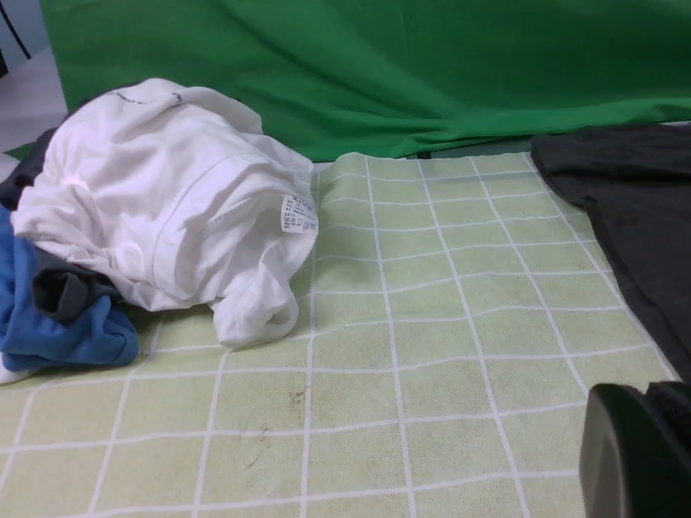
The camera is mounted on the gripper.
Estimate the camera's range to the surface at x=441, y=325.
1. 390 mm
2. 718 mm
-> 1. 390 mm
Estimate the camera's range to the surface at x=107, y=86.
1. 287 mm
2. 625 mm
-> 2. 625 mm
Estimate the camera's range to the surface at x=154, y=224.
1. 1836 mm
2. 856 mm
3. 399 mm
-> 3. 399 mm
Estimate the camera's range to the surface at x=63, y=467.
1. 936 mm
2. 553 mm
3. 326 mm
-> 3. 326 mm
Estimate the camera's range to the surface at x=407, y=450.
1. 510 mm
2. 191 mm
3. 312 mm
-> 3. 312 mm
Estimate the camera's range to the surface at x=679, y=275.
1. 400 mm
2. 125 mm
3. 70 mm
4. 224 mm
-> 1. 400 mm
